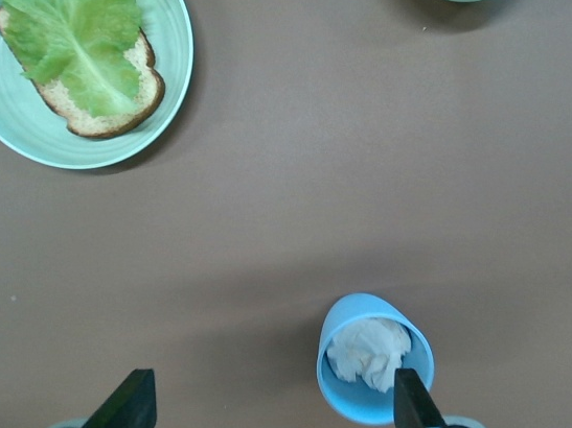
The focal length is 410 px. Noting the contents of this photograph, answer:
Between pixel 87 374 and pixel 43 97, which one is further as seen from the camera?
pixel 87 374

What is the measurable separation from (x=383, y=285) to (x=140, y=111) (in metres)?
0.261

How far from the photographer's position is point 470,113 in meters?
0.351

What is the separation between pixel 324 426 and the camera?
0.375 metres

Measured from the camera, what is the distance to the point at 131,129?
365 mm

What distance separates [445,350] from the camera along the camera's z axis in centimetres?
36.4

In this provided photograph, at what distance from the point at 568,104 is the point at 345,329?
27.7 centimetres

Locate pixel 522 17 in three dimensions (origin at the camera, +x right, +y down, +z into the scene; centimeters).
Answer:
(20.4, -17.0, 34.4)

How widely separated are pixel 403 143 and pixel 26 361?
1.331 ft

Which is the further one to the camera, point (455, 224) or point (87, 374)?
point (87, 374)

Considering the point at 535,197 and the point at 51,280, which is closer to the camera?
the point at 535,197

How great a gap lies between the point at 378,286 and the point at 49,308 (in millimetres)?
306

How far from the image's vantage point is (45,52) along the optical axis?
339 millimetres

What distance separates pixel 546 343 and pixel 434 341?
0.103m

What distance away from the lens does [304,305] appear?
369mm

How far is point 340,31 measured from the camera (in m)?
0.354

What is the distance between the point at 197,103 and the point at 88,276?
0.188 metres

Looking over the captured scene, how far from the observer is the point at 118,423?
0.399 feet

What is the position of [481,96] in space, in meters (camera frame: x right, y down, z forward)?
(0.172, -0.103, 0.350)

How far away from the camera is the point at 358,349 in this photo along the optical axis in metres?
0.310

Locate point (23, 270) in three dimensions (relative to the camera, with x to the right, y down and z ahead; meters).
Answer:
(-0.244, 0.053, 0.382)
